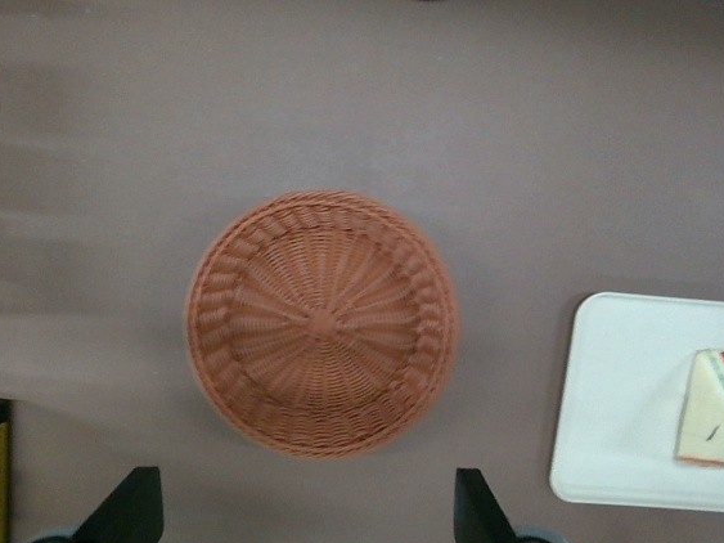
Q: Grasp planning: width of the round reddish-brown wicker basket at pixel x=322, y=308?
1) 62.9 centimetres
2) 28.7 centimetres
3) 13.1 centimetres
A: 2) 28.7 centimetres
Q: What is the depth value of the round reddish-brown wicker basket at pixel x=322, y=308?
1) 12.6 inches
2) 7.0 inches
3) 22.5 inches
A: 3) 22.5 inches
